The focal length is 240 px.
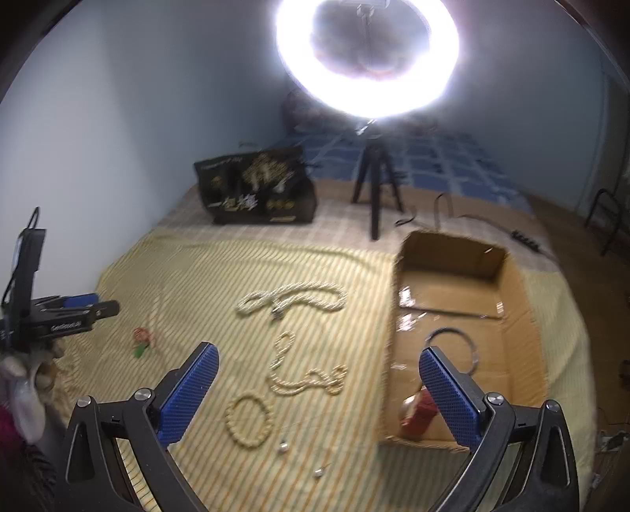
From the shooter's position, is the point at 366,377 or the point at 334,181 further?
the point at 334,181

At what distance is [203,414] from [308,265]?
10.17 inches

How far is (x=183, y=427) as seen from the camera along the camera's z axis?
0.064 meters

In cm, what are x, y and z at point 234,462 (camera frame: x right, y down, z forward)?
(-8.6, 19.5, 18.3)

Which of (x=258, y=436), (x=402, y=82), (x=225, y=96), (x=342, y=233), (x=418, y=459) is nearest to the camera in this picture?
(x=418, y=459)

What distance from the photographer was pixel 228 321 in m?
0.314

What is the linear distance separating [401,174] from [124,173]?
74.5 cm

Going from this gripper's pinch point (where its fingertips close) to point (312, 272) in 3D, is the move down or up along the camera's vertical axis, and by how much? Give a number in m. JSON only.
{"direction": "up", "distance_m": 0.039}

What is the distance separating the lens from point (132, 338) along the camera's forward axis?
0.298 metres

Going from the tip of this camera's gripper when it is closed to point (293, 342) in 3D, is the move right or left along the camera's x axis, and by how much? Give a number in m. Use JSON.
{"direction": "left", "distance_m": 0.029}

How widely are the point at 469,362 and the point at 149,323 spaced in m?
0.456

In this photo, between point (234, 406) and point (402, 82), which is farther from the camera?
point (402, 82)

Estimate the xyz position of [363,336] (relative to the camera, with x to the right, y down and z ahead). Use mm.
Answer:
(55, 75, 279)

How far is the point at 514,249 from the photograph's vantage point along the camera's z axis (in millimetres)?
355

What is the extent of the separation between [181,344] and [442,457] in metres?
0.347

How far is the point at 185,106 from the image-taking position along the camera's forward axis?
0.506 meters

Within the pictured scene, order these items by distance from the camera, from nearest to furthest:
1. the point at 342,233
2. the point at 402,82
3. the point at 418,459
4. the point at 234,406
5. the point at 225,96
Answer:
1. the point at 418,459
2. the point at 234,406
3. the point at 402,82
4. the point at 342,233
5. the point at 225,96

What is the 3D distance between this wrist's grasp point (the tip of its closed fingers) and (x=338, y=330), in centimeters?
16.6

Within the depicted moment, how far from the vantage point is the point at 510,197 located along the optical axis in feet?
1.742

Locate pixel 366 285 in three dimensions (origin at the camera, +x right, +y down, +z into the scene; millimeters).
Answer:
(69, 16, 334)

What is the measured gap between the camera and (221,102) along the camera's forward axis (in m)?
0.635

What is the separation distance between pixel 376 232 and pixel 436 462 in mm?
362

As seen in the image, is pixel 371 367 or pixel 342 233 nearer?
pixel 371 367

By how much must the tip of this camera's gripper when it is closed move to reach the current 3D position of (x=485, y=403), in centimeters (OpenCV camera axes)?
(5.6, 0.8, -7.1)

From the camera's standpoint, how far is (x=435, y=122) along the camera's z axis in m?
0.841

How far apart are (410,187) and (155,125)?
68.6 cm

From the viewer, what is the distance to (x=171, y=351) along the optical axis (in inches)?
11.08
